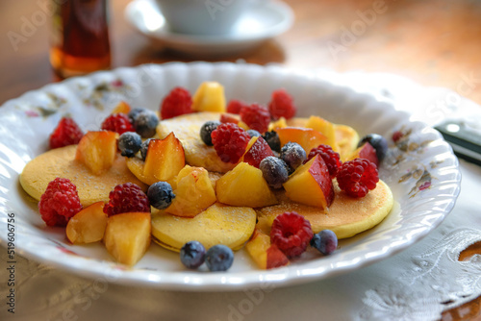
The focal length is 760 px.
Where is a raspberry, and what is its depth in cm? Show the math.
Pixel: (59, 202)
Endpoints: (50, 225), (67, 179)
Apparent size = √((67 - 50)² + (225 - 179)²) = 49 px
Actual size ≈ 2.3 cm
Depth = focal length · actual size / apparent size = 760 · 2.3 / 49 = 35.7 cm
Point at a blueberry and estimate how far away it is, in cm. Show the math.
Pixel: (274, 171)
Endpoints: (266, 157), (281, 186)
Apparent size = √((281 - 266)² + (186 - 157)²) = 33 px
Actual size ≈ 1.6 cm
Depth = focal length · actual size / apparent size = 760 · 1.6 / 33 = 36.8 cm
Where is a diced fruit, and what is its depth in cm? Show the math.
Pixel: (244, 187)
Endpoints: (217, 182), (275, 197)
Apparent size = √((275 - 217)² + (197 - 182)²) = 60 px
Actual size ≈ 2.9 cm
Depth = focal length · actual size / apparent size = 760 · 2.9 / 60 = 36.7 cm
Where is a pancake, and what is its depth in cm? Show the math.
Pixel: (338, 212)
Endpoints: (259, 218), (392, 207)
Apparent size = √((392 - 259)² + (218 - 207)²) = 133 px
Actual size ≈ 6.3 cm
Depth = focal length · actual size / apparent size = 760 · 6.3 / 133 = 36.0 cm
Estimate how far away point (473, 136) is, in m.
0.43
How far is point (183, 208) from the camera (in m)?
0.36
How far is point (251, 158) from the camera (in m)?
0.37
